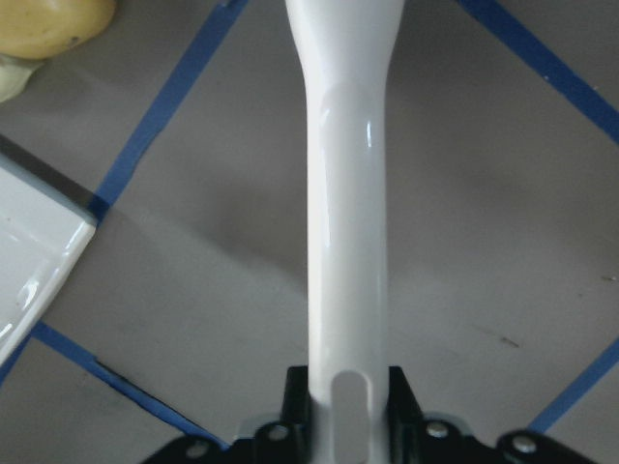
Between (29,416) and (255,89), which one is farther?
(29,416)

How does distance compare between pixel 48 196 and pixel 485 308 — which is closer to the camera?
pixel 48 196

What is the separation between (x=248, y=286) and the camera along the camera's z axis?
0.209 m

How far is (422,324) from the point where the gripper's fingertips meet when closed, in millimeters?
70

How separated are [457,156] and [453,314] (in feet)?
0.247

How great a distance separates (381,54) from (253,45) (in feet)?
0.225

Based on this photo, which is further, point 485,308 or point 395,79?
point 485,308

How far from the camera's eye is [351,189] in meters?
0.130

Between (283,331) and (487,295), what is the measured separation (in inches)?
3.87

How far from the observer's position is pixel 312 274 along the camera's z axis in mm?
136

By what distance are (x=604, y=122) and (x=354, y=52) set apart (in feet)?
0.422

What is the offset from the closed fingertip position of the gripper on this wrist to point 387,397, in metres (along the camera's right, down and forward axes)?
(0.011, -0.009, -0.025)

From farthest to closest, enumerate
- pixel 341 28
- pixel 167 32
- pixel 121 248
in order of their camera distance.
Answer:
1. pixel 121 248
2. pixel 167 32
3. pixel 341 28

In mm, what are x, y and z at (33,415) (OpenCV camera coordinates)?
(-142, 94, 224)

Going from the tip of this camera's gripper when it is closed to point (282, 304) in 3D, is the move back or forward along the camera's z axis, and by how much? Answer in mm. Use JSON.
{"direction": "forward", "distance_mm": 52}

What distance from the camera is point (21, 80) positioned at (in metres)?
0.178

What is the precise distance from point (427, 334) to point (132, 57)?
0.181 m

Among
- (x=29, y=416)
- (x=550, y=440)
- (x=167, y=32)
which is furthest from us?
(x=29, y=416)

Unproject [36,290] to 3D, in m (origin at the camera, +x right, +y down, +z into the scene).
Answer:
(-0.128, 0.028, 0.204)

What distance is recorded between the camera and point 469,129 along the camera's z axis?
19.2cm

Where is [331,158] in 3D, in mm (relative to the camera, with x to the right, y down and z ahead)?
(5, -21, 131)

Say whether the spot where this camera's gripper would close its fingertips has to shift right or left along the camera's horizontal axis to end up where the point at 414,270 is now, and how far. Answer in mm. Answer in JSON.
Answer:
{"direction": "right", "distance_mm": 35}

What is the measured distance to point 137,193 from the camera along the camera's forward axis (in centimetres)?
19.5

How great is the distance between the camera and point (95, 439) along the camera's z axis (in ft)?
0.751

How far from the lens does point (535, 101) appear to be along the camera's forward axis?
18.9cm

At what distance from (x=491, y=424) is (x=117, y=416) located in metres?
0.191

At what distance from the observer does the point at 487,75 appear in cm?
18.6
